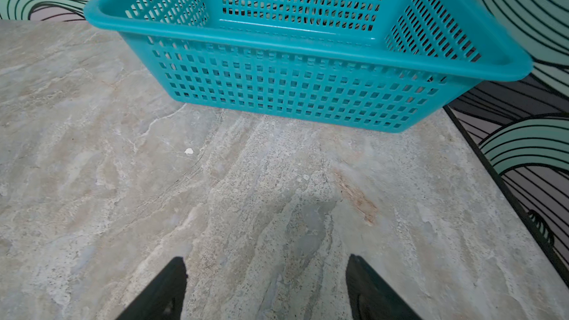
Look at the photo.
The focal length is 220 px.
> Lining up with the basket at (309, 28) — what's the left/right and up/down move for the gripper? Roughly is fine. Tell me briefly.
About 80 millimetres to the right and 82 millimetres up.
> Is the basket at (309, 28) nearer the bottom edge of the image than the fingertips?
No.
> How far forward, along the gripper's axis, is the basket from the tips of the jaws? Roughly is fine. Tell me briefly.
Approx. 347 millimetres.
